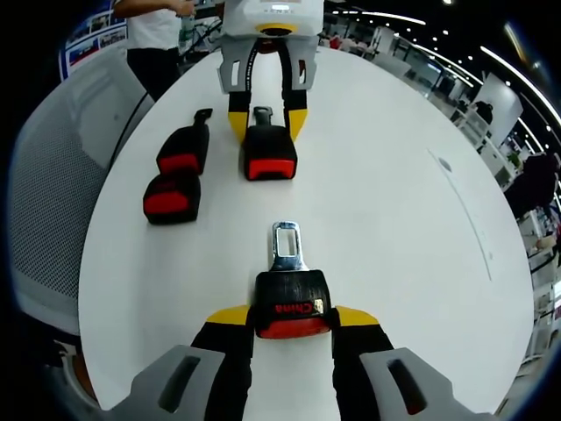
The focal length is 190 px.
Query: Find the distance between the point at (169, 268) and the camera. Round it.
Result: Along the camera's viewing axis, the point at (169, 268) is 13 cm out.
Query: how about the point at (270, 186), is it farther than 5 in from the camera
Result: Yes
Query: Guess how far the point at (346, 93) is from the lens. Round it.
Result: The distance from the camera to the point at (346, 93) is 37 cm.
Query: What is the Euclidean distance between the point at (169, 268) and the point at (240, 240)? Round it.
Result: Going straight from the point at (169, 268) to the point at (240, 240) covers 7 cm.
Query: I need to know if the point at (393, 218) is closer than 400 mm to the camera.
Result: Yes
